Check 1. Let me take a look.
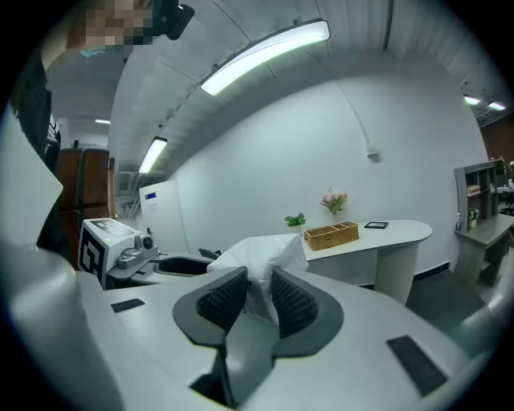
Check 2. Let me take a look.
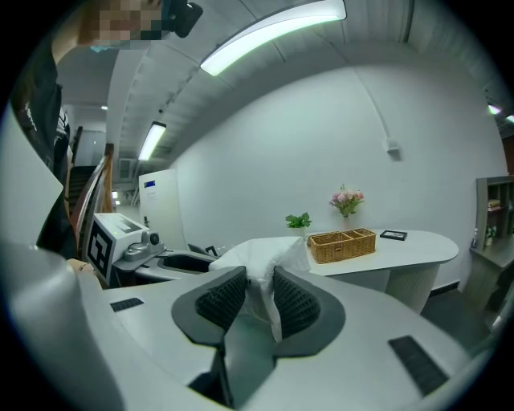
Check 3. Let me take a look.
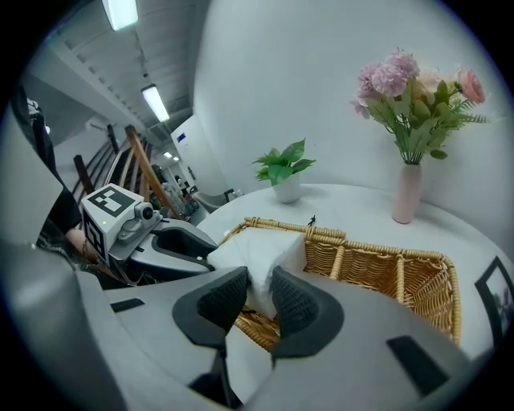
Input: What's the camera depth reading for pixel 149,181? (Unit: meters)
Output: 1.75
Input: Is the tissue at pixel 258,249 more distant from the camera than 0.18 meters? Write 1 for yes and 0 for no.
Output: 0
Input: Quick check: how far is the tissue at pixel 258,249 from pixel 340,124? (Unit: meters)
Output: 0.43
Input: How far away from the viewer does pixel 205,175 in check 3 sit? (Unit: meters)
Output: 2.60
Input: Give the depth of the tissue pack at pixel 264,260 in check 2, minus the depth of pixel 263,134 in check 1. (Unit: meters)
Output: -1.15
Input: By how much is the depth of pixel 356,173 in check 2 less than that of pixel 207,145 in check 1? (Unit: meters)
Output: 0.98
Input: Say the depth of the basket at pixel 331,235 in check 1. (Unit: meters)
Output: 0.63
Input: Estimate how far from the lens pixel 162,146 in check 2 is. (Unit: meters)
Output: 2.11
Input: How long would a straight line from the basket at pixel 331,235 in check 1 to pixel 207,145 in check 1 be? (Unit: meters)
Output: 2.01
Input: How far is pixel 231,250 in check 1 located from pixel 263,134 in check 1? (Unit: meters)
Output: 1.43
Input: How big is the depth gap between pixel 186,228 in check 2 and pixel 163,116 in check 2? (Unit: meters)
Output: 0.82
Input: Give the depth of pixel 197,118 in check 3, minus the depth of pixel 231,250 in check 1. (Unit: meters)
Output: 1.81
